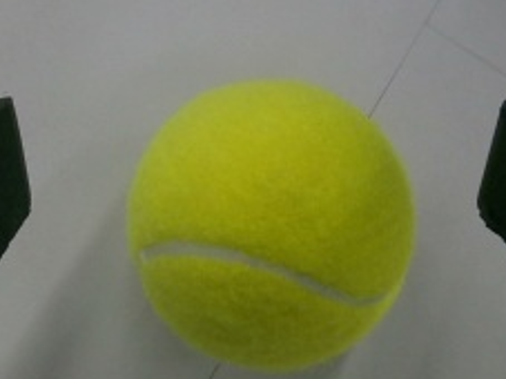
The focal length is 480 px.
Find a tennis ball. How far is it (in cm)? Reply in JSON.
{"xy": [270, 203], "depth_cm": 8.6}
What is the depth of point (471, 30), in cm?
18.7
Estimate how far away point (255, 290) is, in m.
0.087
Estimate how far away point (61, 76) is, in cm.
15.6
